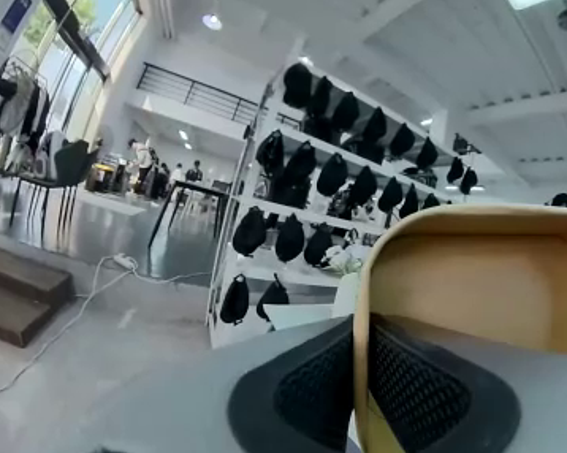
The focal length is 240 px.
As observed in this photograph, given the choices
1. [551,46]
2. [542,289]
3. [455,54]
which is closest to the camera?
[542,289]

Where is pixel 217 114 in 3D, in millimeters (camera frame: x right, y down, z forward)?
(-1933, -3008, 6378)

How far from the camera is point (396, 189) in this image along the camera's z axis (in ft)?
4.747

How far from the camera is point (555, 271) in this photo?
9.1 centimetres

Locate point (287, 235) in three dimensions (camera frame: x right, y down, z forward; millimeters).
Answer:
(19, 46, 1269)

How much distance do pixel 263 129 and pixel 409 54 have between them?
1960mm

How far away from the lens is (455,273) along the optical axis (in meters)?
0.114

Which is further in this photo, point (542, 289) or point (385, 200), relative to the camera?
point (385, 200)

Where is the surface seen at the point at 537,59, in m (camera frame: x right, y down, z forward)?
(2.158, -1.492, 1.024)

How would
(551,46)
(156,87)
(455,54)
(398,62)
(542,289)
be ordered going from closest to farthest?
(542,289) < (551,46) < (455,54) < (398,62) < (156,87)

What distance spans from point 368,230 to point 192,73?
22.578 ft

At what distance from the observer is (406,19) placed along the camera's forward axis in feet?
4.734

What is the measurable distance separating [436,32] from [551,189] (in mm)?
4404

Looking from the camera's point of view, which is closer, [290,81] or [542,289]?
[542,289]

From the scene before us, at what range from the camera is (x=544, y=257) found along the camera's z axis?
0.311 feet

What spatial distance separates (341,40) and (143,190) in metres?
6.161

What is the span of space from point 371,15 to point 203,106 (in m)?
5.765

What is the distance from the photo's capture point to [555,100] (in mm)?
1229

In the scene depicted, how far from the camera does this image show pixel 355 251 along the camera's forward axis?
0.814 metres

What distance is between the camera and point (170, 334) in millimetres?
1672

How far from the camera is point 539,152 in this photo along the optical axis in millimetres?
2308

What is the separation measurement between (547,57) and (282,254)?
276.0 centimetres

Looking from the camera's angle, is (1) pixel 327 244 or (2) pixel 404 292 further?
(1) pixel 327 244
